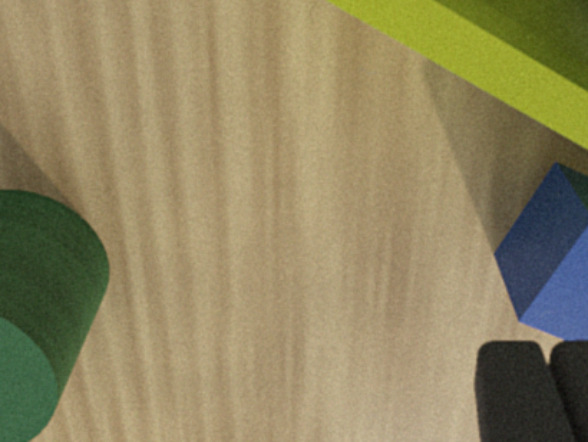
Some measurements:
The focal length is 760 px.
depth to point (455,230): 0.174 m.
farther item, point (207,63) vs point (410,432): Point (410,432).
viewer distance to point (362,256): 0.178 m.
